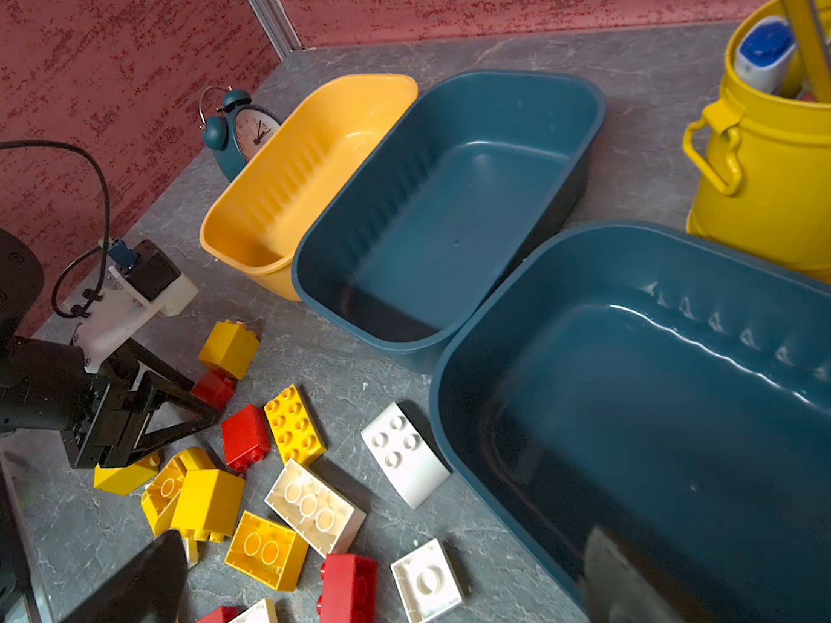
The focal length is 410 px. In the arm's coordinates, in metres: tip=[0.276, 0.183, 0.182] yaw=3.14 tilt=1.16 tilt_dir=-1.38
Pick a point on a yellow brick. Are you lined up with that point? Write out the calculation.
Yellow brick: pixel (267, 551)
Going straight down, the gripper lands at: (501, 610)
Error right in the picture ≈ -0.141 m
Error up in the picture ≈ 0.035 m
Picture right, in the arm's axes = (cos(yaw), sin(yaw)) = (cos(3.14), sin(3.14)) = (-1.000, 0.002)
Picture up, in the arm's axes = (-sin(yaw), cos(yaw)) = (-0.002, -1.000)
Move = error right · picture right + error up · picture up = -0.141 · (-1.000, 0.002) + 0.035 · (-0.002, -1.000) = (0.141, -0.035) m
New position = tip + move = (0.276, 0.183) + (0.141, -0.035) = (0.417, 0.148) m
Length of the move = √(0.141² + (-0.035)²) = 0.145 m
Lined up (within 0.02 m)? 0.145 ≥ 0.02, so no
